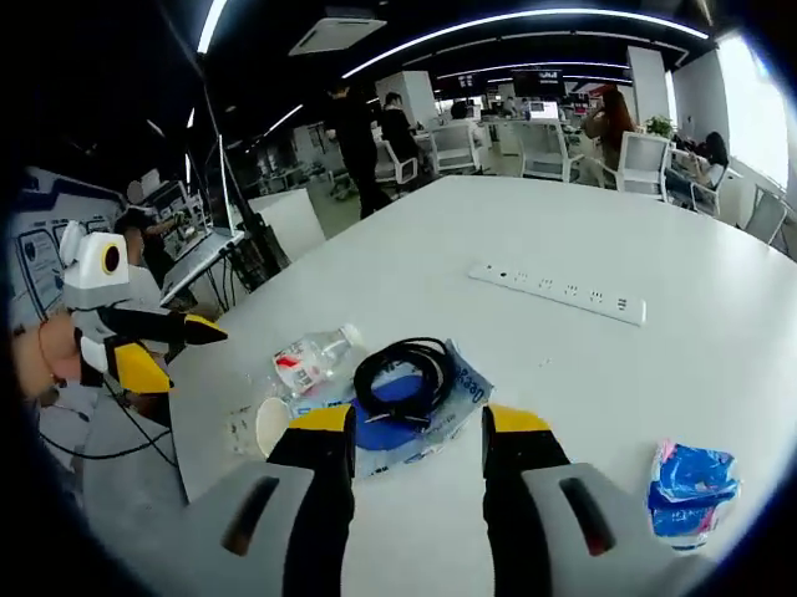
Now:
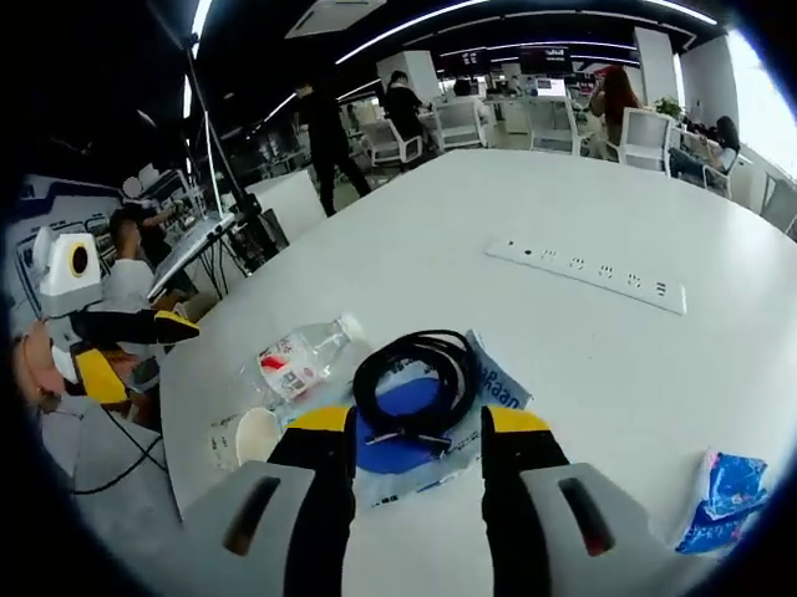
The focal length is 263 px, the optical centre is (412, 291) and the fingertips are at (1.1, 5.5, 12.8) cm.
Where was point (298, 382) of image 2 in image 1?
[307, 378]
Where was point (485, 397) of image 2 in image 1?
[459, 389]
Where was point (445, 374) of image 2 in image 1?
[427, 372]
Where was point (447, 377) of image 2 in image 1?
[429, 374]
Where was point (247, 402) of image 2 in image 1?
[262, 395]
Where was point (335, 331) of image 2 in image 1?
[339, 338]
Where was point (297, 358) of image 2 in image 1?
[307, 359]
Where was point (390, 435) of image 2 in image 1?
[383, 416]
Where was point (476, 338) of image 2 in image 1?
[453, 345]
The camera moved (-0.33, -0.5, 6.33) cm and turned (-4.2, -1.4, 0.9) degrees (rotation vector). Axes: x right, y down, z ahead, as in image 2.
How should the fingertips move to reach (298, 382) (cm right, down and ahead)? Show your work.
Same point in image 1: (307, 378)
Lens distortion: large, but it has little effect on this depth
With the camera's turn undone = (307, 378) rotated by (4.2, 1.4, -0.9) degrees = (318, 358)
Disparity in y = 358 - 382 = -24 px
Pixels from centre = 358 - 291 = 67 px
Depth = (focal length * move down - pixels from centre * move ahead) / disparity = (263 * (-0.5) - 67 * 6.33) / (-24) = (-131.5 - 424.11) / (-24) = -555.61 / (-24) = 23.2 cm
Right of the camera: about -11.3 cm
Down from the camera: about 9.1 cm
From the fingertips = (right, down, depth) - fingertips = (-11.3, 9.1, 23.2) - (1.1, 5.5, 12.8) = (-12.4, 3.6, 10.4) cm
If I closed now, would that point be between the fingertips? no
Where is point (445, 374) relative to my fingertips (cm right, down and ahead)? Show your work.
Same point in image 1: (427, 372)
Lens distortion: small
With the camera's turn undone = (427, 372) rotated by (4.2, 1.4, -0.9) degrees = (434, 351)
Disparity in y = 351 - 374 = -23 px
Pixels from centre = 351 - 291 = 60 px
Depth = (focal length * move down - pixels from centre * move ahead) / disparity = (263 * (-0.5) - 60 * 6.33) / (-23) = (-131.5 - 379.8) / (-23) = -511.3 / (-23) = 22.2 cm
Right of the camera: about 2.9 cm
Down from the camera: about 7.4 cm
From the fingertips = (right, down, depth) - fingertips = (2.9, 7.4, 22.2) - (1.1, 5.5, 12.8) = (1.8, 1.9, 9.4) cm
If I closed now, would that point be between the fingertips? no
